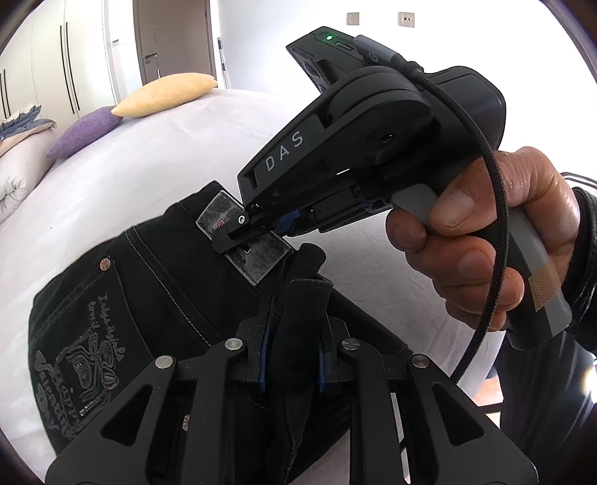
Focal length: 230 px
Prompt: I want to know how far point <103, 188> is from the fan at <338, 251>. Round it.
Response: I don't see a fan.

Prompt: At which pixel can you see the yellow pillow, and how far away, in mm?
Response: <164, 93>, 630 mm

